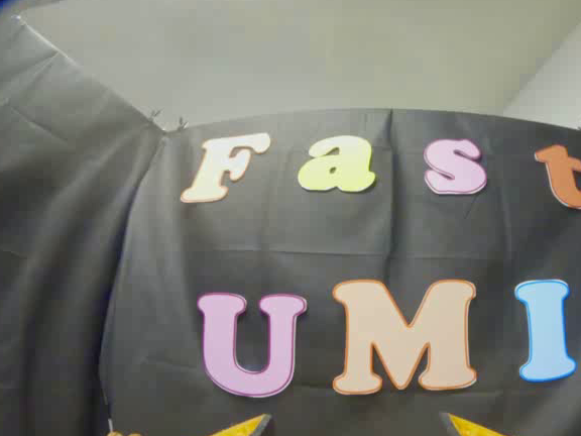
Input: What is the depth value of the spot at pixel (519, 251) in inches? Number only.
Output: 28.8
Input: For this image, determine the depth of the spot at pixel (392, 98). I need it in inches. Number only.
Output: 78.6
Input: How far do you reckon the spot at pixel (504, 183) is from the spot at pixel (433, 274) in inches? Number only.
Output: 17.2
